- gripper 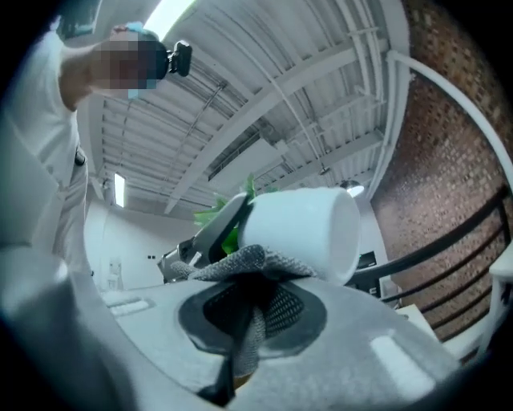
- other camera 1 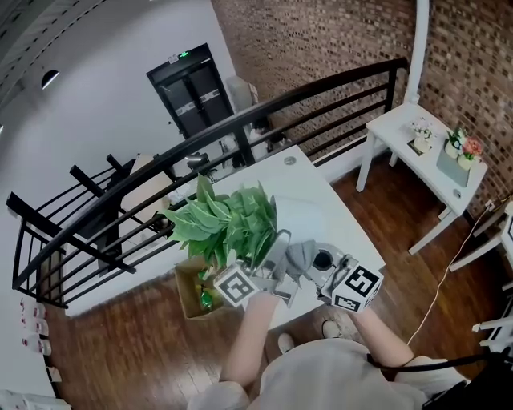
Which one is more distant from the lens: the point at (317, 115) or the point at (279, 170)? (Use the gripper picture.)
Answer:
the point at (279, 170)
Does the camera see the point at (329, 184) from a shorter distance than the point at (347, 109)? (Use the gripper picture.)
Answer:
no
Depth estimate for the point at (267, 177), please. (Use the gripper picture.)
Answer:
approx. 3.06 m
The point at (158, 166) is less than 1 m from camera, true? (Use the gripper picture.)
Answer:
no
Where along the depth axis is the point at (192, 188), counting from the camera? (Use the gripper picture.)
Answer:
approx. 2.93 m
